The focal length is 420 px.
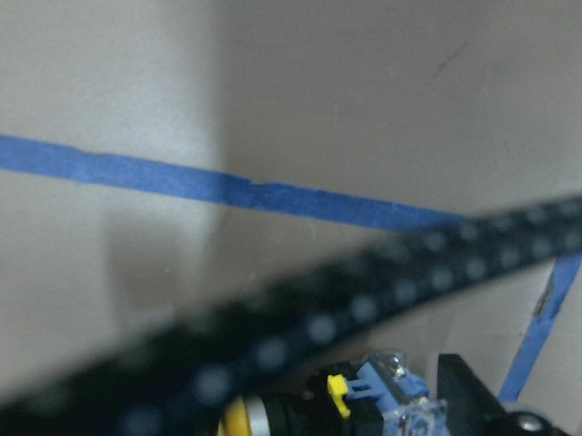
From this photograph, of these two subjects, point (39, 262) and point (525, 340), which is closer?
point (39, 262)

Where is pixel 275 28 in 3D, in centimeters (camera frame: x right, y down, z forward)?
(-0.5, -5.4, 11.9)

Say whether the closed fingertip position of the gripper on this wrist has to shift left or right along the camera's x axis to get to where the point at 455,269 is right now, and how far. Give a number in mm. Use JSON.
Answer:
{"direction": "right", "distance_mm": 45}

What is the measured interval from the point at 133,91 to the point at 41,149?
32mm

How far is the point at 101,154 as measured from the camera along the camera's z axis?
0.12 meters

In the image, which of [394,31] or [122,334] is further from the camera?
[122,334]

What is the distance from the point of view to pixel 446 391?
13.9 cm

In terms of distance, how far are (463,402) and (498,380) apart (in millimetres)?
63

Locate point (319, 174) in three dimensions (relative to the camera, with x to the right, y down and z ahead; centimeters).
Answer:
(0.8, -1.4, 13.6)

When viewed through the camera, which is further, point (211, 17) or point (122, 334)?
point (122, 334)

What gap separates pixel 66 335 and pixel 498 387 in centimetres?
17.0

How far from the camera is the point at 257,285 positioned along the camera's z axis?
5.77 inches

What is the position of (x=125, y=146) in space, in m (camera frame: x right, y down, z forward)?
(-0.050, -0.022, 0.125)

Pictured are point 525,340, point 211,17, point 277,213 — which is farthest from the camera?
point 525,340

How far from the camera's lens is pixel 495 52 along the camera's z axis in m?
0.13

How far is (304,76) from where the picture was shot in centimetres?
12.4

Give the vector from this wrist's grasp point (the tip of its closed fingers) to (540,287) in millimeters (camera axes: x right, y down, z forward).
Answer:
(82, -31, 1)

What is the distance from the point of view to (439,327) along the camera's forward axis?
16.2 cm

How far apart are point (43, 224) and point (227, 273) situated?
2.32 inches

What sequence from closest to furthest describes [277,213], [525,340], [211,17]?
[211,17] → [277,213] → [525,340]

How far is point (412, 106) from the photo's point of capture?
132 millimetres

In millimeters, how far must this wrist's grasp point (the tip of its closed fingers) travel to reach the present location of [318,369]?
11

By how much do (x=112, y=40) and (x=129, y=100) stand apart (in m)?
0.02

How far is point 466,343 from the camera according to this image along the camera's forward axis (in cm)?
16.7

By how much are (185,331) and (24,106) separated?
86 millimetres

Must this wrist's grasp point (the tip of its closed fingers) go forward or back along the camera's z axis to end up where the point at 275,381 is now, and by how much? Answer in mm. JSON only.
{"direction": "back", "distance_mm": 18}

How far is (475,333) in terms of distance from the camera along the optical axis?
0.17 m
